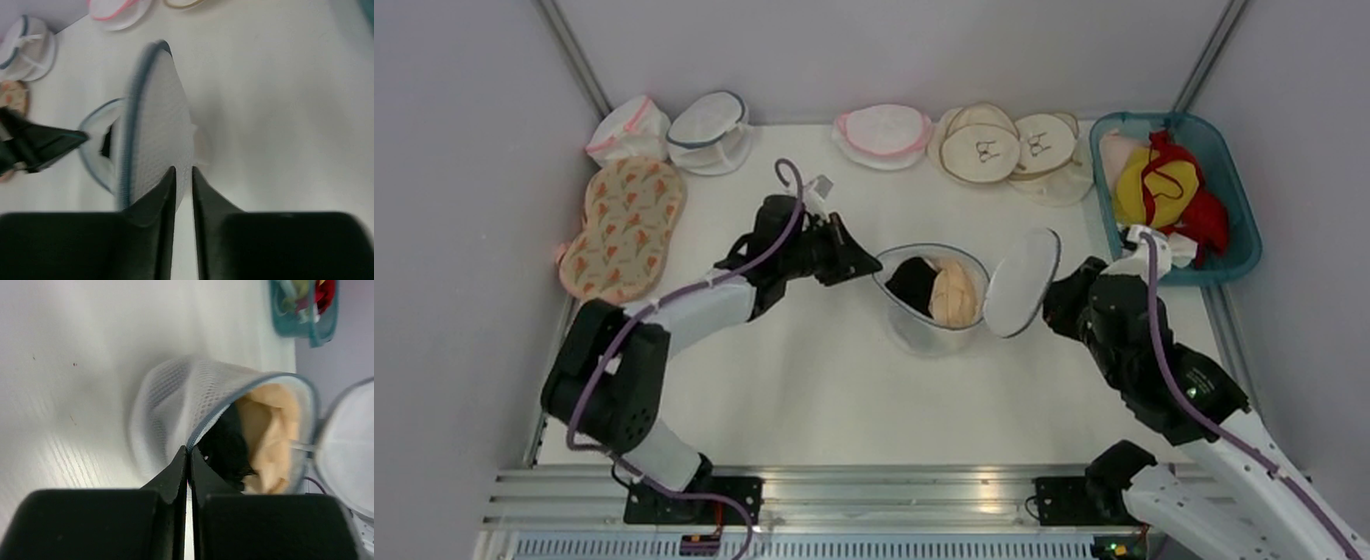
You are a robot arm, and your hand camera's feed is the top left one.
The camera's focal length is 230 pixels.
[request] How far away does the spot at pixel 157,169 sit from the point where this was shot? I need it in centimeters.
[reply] 16.8
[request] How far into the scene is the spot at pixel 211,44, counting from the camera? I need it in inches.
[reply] 16.8
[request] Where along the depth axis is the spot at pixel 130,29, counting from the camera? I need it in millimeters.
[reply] 538
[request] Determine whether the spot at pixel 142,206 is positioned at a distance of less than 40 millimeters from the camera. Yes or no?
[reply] No.
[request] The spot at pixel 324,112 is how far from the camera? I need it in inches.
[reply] 12.5
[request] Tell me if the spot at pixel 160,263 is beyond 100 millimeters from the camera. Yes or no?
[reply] No.
